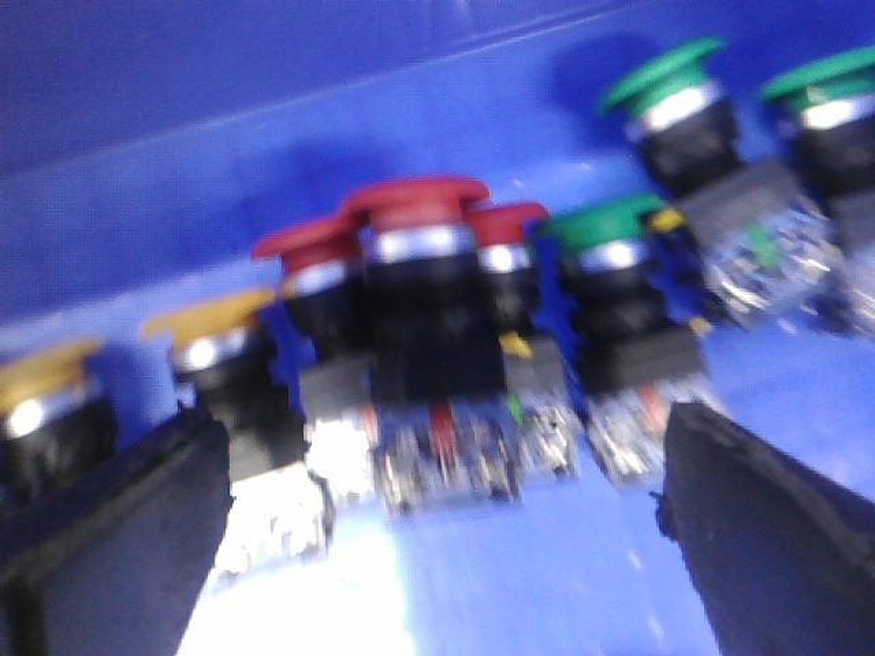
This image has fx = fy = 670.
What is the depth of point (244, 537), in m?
0.18
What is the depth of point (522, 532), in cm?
20.9
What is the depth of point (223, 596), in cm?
20.5
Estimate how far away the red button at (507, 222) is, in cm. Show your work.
Physical span ≈ 1.0 cm
Opposite edges: (505, 204), (511, 242)
Span in the image = √((511 − 505)² + (242 − 204)²) = 38 px
Distance = focal length × physical span ÷ span in the image = 670 × 1.0 ÷ 38 = 17.6 cm
